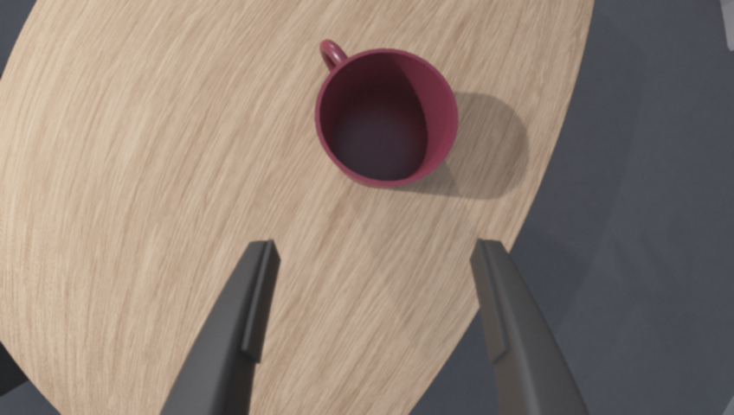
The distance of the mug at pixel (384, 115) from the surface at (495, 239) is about 15.4 centimeters.
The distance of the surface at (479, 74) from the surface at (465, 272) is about 19.1 centimeters.
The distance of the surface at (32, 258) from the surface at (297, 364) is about 44.5 centimeters.
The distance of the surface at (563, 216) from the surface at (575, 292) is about 30.8 centimeters.
